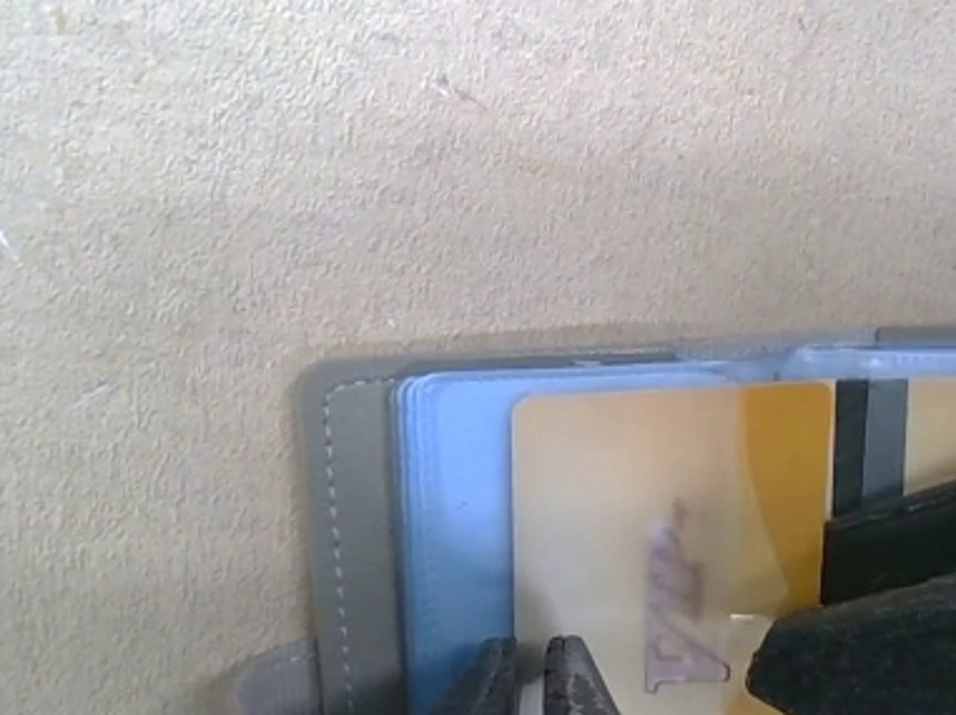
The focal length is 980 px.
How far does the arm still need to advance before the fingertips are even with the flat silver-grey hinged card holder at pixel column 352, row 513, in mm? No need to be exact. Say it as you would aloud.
Thirteen millimetres.
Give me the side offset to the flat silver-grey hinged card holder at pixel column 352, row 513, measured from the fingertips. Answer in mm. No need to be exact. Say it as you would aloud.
Left twenty-six millimetres.
